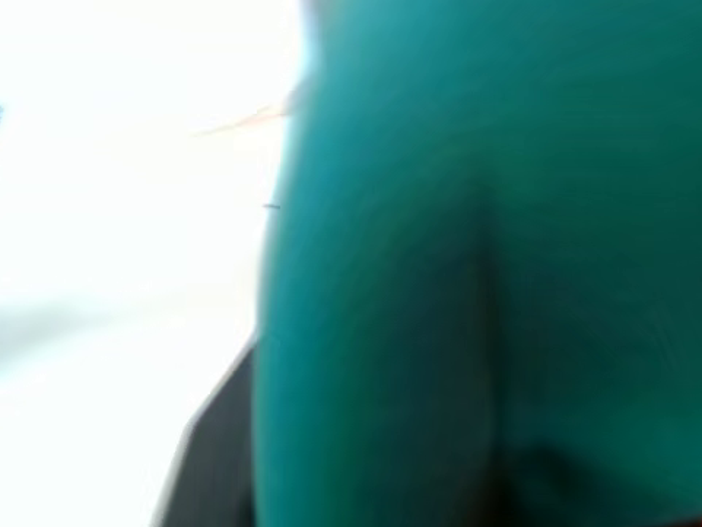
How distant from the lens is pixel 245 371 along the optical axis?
0.239 feet

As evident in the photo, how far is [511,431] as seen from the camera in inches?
2.46

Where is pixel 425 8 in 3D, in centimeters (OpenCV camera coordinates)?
(0.8, -2.6, 5.8)

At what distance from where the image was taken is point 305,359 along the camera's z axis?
6.0 centimetres

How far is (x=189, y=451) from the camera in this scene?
0.069 m

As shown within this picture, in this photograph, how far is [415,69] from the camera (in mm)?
60

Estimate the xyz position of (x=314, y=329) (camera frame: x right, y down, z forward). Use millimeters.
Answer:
(-4, 7, 60)

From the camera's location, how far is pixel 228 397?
0.071m

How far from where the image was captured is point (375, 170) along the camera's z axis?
6.1 cm

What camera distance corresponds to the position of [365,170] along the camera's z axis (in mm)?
61

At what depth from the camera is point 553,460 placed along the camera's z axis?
0.062 metres

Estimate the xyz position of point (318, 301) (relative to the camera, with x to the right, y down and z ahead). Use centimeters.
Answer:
(-0.3, 0.4, 6.0)
